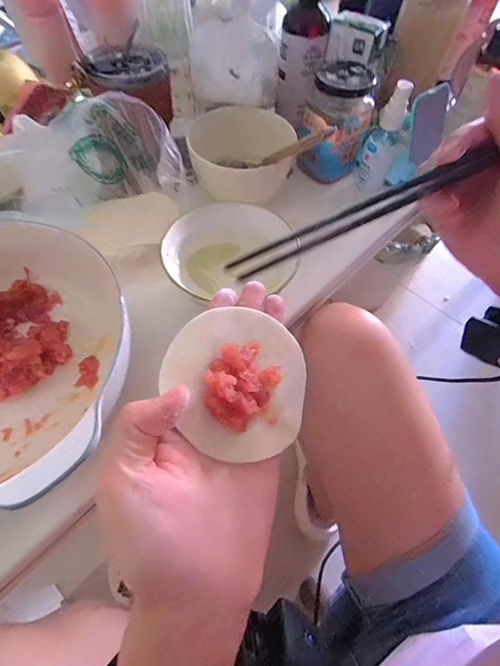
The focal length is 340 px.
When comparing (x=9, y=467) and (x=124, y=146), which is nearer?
(x=9, y=467)

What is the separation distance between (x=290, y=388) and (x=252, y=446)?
0.037 meters

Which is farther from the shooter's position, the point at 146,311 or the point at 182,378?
the point at 146,311

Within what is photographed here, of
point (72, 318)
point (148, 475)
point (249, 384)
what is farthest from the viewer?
point (72, 318)

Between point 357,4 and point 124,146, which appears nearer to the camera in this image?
point 124,146

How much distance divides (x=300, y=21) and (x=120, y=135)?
0.793 ft

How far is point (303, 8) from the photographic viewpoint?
381mm

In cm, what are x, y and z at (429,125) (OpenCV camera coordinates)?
(24.9, -28.7, 47.6)

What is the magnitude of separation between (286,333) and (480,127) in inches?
6.20

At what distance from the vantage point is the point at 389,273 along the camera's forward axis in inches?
37.94

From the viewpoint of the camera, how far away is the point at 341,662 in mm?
327

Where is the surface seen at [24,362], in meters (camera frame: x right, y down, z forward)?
(-0.173, 0.023, 0.264)

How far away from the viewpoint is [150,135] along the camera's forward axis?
13.59 inches

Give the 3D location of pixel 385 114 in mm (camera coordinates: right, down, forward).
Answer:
(144, -231, 365)

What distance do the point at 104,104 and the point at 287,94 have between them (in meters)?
0.237

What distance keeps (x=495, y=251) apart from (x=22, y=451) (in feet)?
1.192

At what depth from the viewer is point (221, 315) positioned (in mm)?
188

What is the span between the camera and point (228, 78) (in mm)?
379

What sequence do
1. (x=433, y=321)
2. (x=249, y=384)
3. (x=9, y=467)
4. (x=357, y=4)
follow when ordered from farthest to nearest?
(x=433, y=321)
(x=357, y=4)
(x=9, y=467)
(x=249, y=384)

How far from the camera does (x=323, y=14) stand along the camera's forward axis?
1.252 ft

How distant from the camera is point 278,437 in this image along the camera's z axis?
0.176 m

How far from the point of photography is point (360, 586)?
1.157ft
